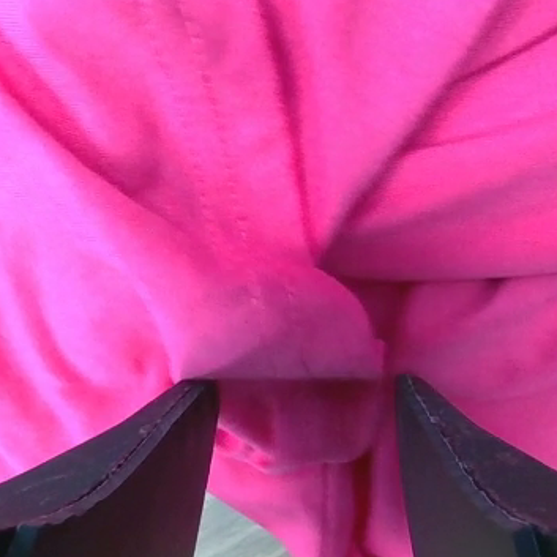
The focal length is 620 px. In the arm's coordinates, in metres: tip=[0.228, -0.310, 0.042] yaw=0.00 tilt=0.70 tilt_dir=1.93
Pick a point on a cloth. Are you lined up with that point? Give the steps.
Cloth: pixel (510, 168)
Spot straight below the gripper: (303, 387)
Offset right in the image ≈ 0.045 m
Offset up in the image ≈ 0.052 m
Image right, in the arm's axes = (cos(yaw), sin(yaw)) = (cos(0.00), sin(0.00)) = (1.000, 0.000)
Image up, in the arm's axes = (-sin(yaw), cos(yaw)) = (0.000, 1.000)
Move = offset right * image right + offset up * image up = 0.045 * (1.000, 0.000) + 0.052 * (0.000, 1.000) = (0.045, 0.052) m
New position = tip + move = (0.228, -0.310) + (0.045, 0.052) = (0.273, -0.258) m
Distance to move = sqrt(0.045^2 + 0.052^2) = 0.069 m
Lined up (within 0.02 m)? 0.069 >= 0.02, so no
